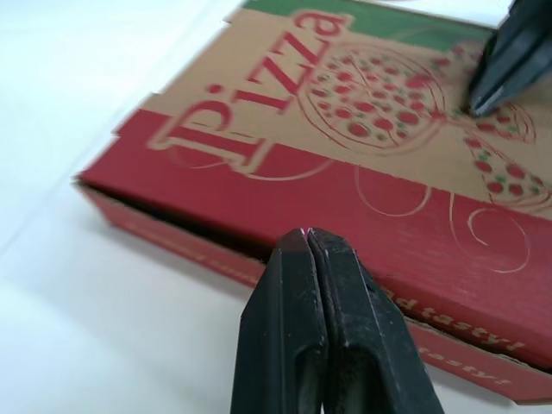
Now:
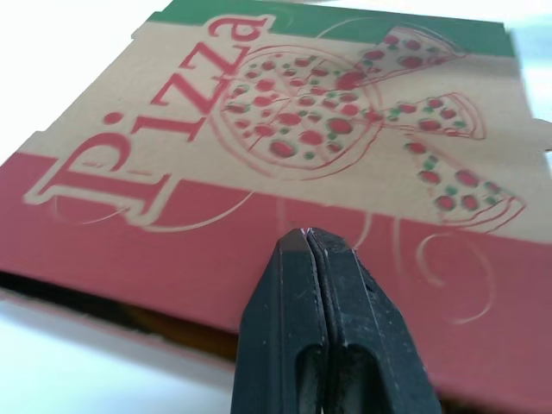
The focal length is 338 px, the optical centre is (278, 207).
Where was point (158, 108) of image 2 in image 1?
[253, 84]
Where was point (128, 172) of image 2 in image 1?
[230, 132]
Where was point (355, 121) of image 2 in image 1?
[422, 115]
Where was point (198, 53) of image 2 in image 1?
[286, 41]
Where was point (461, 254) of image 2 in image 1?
[505, 226]
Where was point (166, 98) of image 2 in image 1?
[259, 77]
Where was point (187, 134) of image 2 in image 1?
[278, 109]
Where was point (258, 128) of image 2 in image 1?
[338, 111]
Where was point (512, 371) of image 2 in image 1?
[537, 312]
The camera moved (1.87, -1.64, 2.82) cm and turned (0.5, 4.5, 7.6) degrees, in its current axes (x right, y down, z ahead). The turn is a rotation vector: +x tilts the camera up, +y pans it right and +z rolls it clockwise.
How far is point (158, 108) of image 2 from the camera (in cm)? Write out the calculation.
Match in image 1: (253, 84)
Lens distortion: small
Without the rotation = (253, 84) rotated by (-0.5, -4.5, -7.6) degrees = (210, 92)
Parallax in x = 210 - 158 = 52 px
Pixels from centre = 210 - 278 = -68 px
Depth = (focal length * move right - pixels from centre * move ahead) / parallax = (338 * 1.87 - (-68) * 2.82) / 52 = (632.06 - (-191.76)) / 52 = 823.82 / 52 = 15.8 cm
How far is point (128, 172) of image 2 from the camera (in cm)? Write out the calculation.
Match in image 1: (230, 132)
Lens distortion: small
Without the rotation = (230, 132) rotated by (-0.5, -4.5, -7.6) degrees = (193, 143)
Parallax in x = 193 - 128 = 65 px
Pixels from centre = 193 - 278 = -85 px
Depth = (focal length * move right - pixels from centre * move ahead) / parallax = (338 * 1.87 - (-85) * 2.82) / 65 = (632.06 - (-239.7)) / 65 = 871.76 / 65 = 13.4 cm
